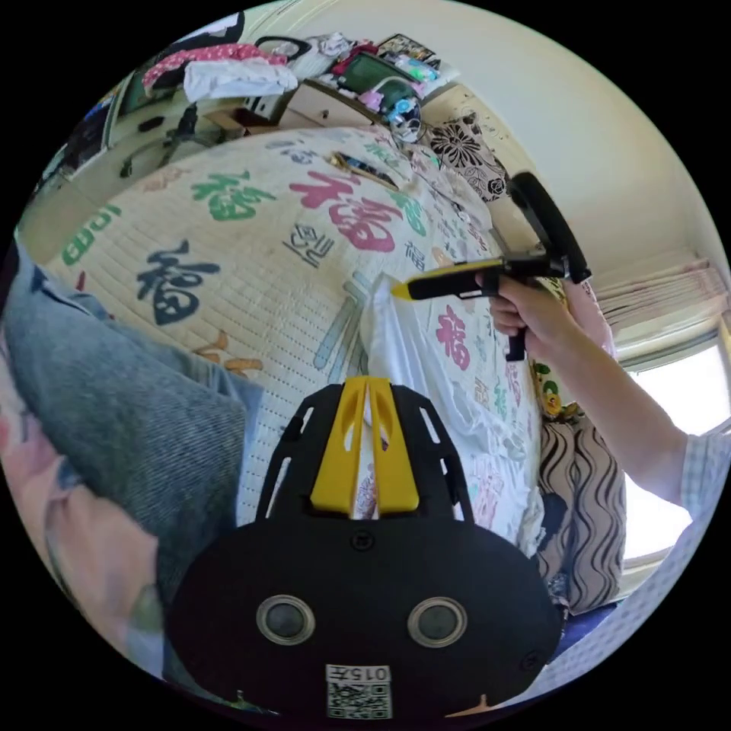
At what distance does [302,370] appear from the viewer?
25.0 cm

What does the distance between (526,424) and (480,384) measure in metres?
0.60

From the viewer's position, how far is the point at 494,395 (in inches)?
24.87

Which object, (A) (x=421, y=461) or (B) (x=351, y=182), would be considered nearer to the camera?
(A) (x=421, y=461)

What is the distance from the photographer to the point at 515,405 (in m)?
0.77

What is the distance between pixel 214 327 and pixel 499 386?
2.611 feet

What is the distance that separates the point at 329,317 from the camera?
0.950ft

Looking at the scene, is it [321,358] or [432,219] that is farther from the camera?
[432,219]

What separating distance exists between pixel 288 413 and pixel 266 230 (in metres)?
0.26

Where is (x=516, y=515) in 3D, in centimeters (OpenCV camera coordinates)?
(65.4, 62.4, 69.6)

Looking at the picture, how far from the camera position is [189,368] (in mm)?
141

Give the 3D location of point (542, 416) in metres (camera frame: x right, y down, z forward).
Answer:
(1.268, 0.303, 1.253)

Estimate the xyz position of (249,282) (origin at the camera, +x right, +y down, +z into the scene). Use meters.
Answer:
(-0.146, -0.113, 0.223)

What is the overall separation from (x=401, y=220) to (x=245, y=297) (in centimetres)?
49.4

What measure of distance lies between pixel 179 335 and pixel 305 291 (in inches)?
6.64

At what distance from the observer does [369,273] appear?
1.190 ft

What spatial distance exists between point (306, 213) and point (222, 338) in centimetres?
26.4

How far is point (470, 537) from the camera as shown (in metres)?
0.04

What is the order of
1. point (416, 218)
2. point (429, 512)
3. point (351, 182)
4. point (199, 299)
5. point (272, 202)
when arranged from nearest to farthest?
point (429, 512) → point (199, 299) → point (272, 202) → point (351, 182) → point (416, 218)

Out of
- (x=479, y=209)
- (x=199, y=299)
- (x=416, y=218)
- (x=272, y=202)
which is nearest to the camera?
(x=199, y=299)

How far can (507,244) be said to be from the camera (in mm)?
1587

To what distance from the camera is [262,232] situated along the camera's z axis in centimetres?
24.2

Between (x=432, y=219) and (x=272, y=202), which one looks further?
(x=432, y=219)
